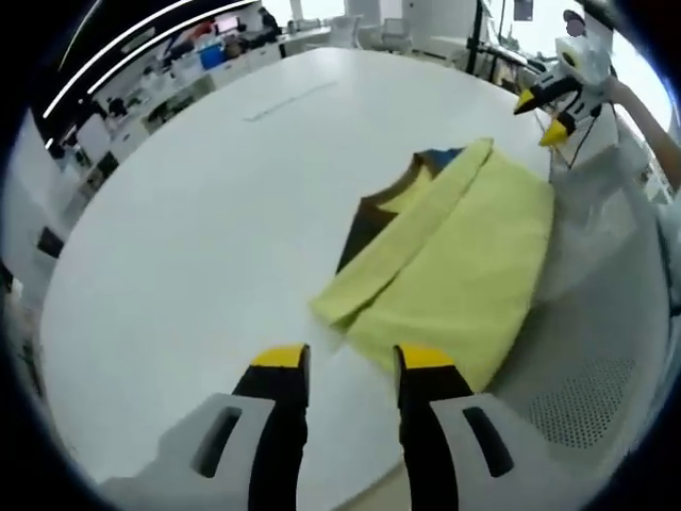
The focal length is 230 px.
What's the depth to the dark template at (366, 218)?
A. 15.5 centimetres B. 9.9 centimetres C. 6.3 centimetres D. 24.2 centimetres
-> D. 24.2 centimetres
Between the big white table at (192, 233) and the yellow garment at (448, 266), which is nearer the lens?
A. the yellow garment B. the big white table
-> A. the yellow garment
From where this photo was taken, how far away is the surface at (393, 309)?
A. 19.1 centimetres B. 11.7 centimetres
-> A. 19.1 centimetres
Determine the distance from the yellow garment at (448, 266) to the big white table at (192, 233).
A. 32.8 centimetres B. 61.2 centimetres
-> A. 32.8 centimetres
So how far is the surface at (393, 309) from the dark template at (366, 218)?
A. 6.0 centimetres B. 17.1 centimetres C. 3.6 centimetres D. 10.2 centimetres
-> D. 10.2 centimetres
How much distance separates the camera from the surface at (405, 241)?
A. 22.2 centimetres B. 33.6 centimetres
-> A. 22.2 centimetres
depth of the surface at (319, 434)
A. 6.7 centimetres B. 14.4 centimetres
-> B. 14.4 centimetres
